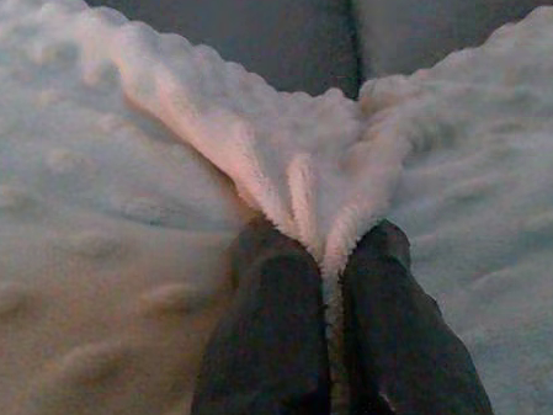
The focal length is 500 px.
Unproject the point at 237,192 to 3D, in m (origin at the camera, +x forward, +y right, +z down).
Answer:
(0.107, -0.008, -0.003)

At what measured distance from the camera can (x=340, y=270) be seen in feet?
0.262

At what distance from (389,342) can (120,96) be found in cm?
9.7

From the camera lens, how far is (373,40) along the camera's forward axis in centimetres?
58.7

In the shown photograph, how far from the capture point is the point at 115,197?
0.339 ft

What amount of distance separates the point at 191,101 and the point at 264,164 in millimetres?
31

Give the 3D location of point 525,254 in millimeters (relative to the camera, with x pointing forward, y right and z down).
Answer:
(101, 51, 10)

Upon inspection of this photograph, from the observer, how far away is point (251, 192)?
99mm

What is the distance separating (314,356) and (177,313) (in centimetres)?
3.1

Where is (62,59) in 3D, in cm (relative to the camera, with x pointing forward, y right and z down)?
(13.8, -5.9, -4.1)

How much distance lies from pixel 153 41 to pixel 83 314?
0.300 ft

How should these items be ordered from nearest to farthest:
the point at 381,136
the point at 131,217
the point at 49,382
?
1. the point at 49,382
2. the point at 131,217
3. the point at 381,136

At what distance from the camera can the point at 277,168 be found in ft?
0.344

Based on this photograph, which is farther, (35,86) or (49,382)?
(35,86)

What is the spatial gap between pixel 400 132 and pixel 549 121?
47mm

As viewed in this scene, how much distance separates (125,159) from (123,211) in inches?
0.65

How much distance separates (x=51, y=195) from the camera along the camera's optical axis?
9.9 centimetres

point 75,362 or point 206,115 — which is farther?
point 206,115

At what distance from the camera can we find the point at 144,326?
79 millimetres

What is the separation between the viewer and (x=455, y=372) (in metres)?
0.060

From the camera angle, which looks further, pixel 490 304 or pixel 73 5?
pixel 73 5

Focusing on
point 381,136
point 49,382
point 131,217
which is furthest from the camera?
point 381,136

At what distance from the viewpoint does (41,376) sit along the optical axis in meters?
0.070
